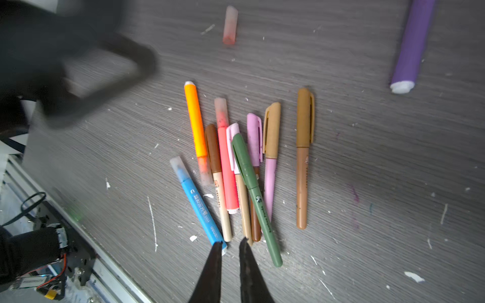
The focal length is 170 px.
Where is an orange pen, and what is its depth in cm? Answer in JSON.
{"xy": [191, 90], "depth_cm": 23.3}
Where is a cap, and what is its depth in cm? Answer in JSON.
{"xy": [255, 126], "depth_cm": 19.5}
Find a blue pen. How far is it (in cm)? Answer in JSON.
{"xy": [209, 226], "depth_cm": 21.4}
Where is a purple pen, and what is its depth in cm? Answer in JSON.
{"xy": [406, 71], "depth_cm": 14.4}
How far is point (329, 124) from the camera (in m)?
0.18
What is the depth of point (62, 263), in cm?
32.3
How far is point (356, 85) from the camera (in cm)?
16.9
